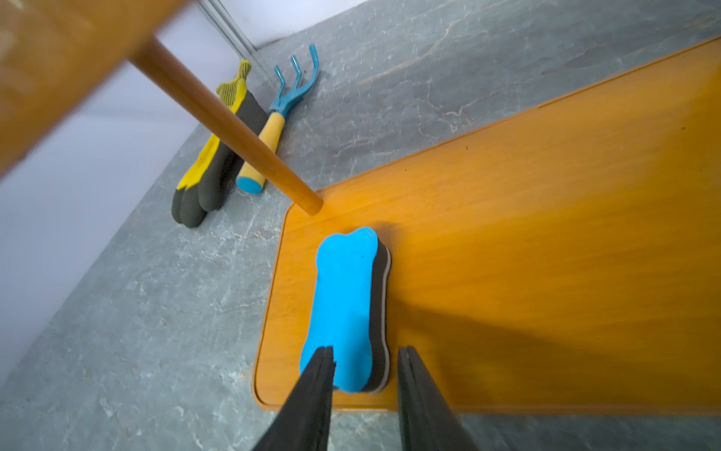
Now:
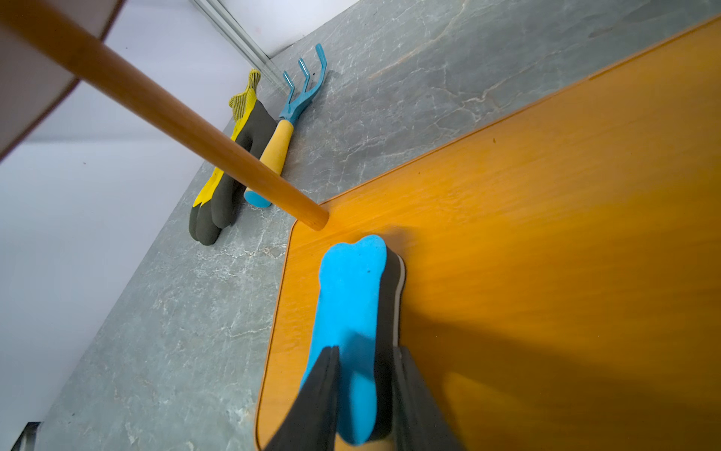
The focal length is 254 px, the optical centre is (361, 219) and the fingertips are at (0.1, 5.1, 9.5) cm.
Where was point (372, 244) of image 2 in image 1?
[365, 234]
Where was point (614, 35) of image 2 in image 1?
[558, 75]
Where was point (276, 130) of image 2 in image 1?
[268, 122]
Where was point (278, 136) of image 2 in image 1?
[270, 127]
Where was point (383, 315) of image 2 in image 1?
[375, 293]
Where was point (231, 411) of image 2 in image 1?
[224, 375]
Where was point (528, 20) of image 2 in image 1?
[498, 52]
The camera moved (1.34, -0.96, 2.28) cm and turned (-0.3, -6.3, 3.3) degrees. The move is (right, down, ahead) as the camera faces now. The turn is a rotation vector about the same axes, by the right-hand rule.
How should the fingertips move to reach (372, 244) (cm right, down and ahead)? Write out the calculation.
Same point in image 1: (365, 234)
Lens distortion: small, but non-square pixels can throw off triangulation
Depth: about 10.7 cm
Right of the camera = (x - centre x) * depth / focal length = (372 - 361) * 10.7 / 254 = 0.5 cm
Down from the camera = (y - centre y) * depth / focal length = (244 - 219) * 10.7 / 254 = 1.1 cm
From the fingertips = (right, down, depth) - fingertips = (0.5, 1.1, 10.7) - (0.1, 5.1, 9.5) = (0.4, -4.0, 1.2) cm
Between the fingers? no
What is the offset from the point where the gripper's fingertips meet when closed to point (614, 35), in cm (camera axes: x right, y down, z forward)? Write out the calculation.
Same point in image 1: (558, 75)
Lens distortion: small
With the camera's turn undone = (558, 75) rotated by (0.3, 6.3, -3.3) degrees = (598, 46)
Shift in x = 598 - 614 = -16 px
Pixels from centre = 598 - 361 = 237 px
Depth = (focal length * move right - pixels from centre * move ahead) / shift = (254 * 1.34 - 237 * 2.28) / (-16) = (340.36 - 540.36) / (-16) = -200 / (-16) = 12.5 cm
Right of the camera: about 12.5 cm
Down from the camera: about -8.5 cm
From the fingertips = (right, down, depth) - fingertips = (12.5, -8.5, 12.5) - (0.1, 5.1, 9.5) = (12.4, -13.6, 3.0) cm
Between the fingers? no
